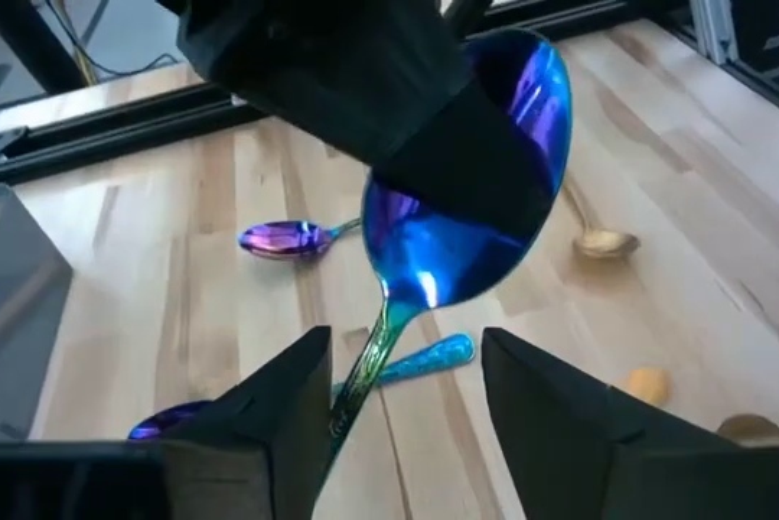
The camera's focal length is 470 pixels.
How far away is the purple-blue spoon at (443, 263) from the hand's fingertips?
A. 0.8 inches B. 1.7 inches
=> A.
